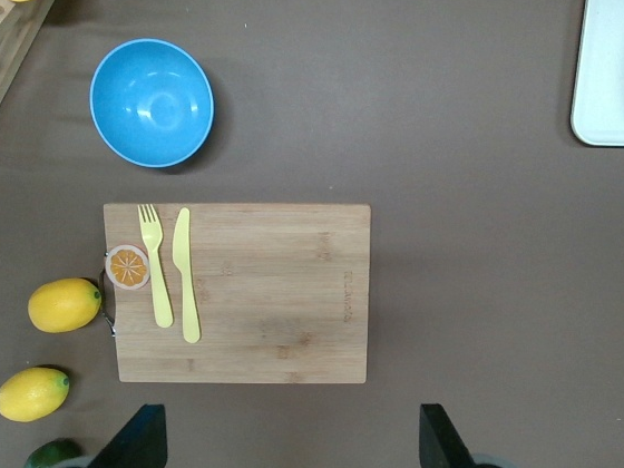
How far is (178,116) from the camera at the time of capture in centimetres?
52.0

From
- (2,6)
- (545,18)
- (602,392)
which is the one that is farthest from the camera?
(602,392)

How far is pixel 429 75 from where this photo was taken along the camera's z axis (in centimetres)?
51.8

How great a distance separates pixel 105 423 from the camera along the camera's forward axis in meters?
0.590

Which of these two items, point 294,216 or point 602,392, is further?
point 602,392

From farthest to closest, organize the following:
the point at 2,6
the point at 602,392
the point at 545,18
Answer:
1. the point at 602,392
2. the point at 545,18
3. the point at 2,6

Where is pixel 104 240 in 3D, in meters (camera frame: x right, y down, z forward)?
(-0.265, 0.008, 0.553)

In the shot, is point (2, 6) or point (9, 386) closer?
point (2, 6)

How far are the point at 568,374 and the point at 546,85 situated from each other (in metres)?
0.380

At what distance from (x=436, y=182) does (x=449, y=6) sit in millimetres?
203

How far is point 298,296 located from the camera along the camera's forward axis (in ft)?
1.799

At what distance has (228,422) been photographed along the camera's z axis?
1.923 feet

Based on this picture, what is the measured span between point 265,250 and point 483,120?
1.014 feet

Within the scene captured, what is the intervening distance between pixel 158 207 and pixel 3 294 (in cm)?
24.5

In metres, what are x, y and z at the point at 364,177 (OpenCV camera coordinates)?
(0.066, -0.069, 0.536)

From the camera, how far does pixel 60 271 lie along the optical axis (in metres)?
0.560

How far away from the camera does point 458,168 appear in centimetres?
53.3

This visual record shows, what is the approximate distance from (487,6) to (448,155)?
0.175 metres

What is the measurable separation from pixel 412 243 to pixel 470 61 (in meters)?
0.227

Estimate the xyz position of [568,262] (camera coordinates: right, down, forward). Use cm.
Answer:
(33.2, 3.7, 54.6)

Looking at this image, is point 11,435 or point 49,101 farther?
point 11,435

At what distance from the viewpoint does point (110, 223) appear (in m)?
0.539

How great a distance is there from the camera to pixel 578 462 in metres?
0.585
